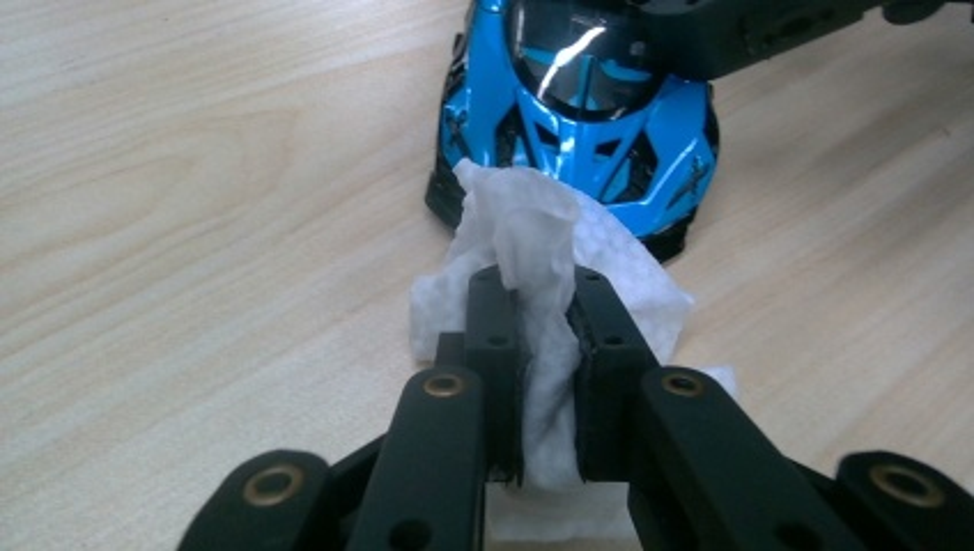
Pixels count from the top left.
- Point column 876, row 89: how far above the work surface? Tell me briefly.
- Point column 876, row 89 is 0.0 in above the work surface.
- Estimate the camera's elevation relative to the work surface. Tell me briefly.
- The lens's height over the work surface is 4.5 in.
